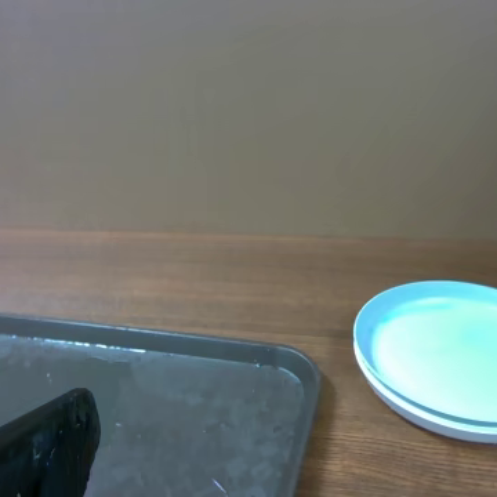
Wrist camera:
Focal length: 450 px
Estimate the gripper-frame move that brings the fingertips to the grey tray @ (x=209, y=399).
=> 8.3 centimetres left; 18.4 centimetres down; 19.8 centimetres forward
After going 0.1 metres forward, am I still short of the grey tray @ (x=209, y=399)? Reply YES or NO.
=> YES
